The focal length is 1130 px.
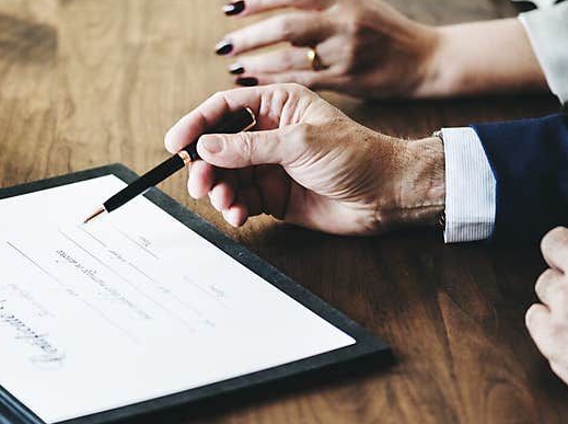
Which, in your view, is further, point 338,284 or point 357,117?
point 357,117

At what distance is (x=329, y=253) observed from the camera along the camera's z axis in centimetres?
99

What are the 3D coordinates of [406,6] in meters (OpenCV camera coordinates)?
(0.17, -0.28, 1.55)

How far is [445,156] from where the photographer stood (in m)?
1.03

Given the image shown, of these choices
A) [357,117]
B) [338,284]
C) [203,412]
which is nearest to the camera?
[203,412]

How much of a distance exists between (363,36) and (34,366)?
67cm

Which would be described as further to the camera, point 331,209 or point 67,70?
point 67,70

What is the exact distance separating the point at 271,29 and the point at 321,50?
0.06 meters

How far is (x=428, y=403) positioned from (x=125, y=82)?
0.64 meters

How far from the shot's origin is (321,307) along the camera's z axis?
0.87 m

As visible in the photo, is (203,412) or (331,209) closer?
(203,412)

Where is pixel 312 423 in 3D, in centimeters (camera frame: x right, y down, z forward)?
(2, 14, 77)

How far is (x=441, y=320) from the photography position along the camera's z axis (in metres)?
0.90

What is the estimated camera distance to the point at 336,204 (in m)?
1.02

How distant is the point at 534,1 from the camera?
155 cm

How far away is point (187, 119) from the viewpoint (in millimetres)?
1032

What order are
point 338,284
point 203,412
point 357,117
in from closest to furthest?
1. point 203,412
2. point 338,284
3. point 357,117

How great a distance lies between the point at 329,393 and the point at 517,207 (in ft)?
0.98

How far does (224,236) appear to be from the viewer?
0.97 m

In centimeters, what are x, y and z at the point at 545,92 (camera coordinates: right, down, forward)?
(30, -14, 133)

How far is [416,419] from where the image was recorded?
2.56ft

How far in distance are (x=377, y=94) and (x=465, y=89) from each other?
102 millimetres

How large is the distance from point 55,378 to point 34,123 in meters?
0.49
